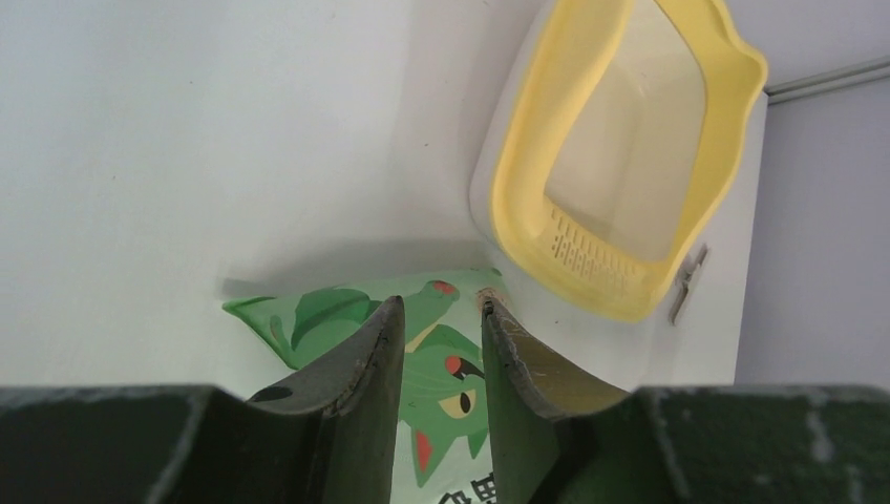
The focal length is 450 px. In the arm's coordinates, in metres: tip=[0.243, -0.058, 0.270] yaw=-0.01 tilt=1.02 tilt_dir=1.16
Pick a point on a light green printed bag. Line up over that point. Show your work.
Light green printed bag: at (304, 322)
Spot straight below the gripper: (273, 282)
Error right in the picture ≈ 0.014 m
Error up in the picture ≈ -0.029 m
Picture right, in the arm's axes = (cos(yaw), sin(yaw)) = (cos(-0.01), sin(-0.01)) = (1.000, -0.010)
Picture up, in the arm's axes = (-sin(yaw), cos(yaw)) = (0.010, 1.000)
Move = error right * picture right + error up * picture up = 0.014 * (1.000, -0.010) + (-0.029) * (0.010, 1.000) = (0.014, -0.029) m
New position = tip + move = (0.243, -0.058) + (0.014, -0.029) = (0.257, -0.087) m
Distance to move = sqrt(0.014^2 + (-0.029)^2) = 0.032 m
Lined up before the move (within 0.02 m)? 0.032 >= 0.02, so no
